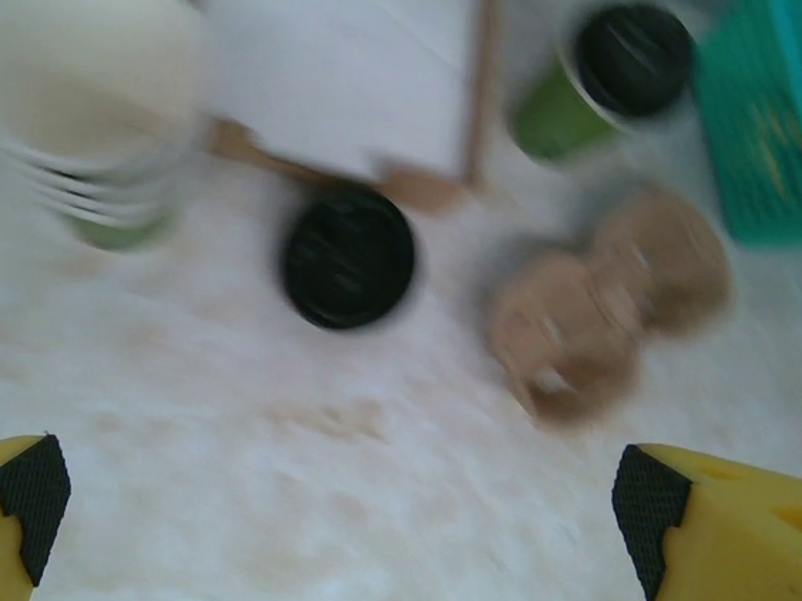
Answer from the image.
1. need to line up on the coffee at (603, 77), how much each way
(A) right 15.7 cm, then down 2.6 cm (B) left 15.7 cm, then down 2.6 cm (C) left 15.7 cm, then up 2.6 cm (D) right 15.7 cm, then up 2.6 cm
D
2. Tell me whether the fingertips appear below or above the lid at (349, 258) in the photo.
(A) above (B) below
B
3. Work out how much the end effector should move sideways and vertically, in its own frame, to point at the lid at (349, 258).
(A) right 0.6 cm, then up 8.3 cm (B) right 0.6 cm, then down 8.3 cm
B
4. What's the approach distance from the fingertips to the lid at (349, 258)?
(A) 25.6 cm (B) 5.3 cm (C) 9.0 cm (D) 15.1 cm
A
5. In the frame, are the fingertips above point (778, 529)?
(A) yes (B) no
A
